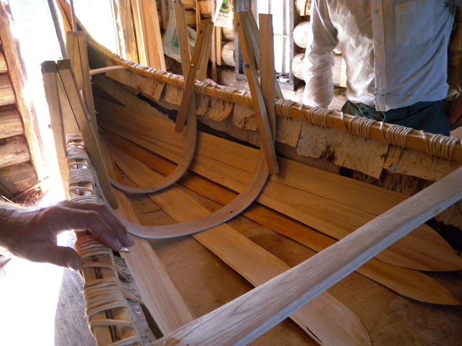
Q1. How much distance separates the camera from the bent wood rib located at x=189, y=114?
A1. 1.72 metres

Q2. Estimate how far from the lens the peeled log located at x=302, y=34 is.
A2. 2.54 metres

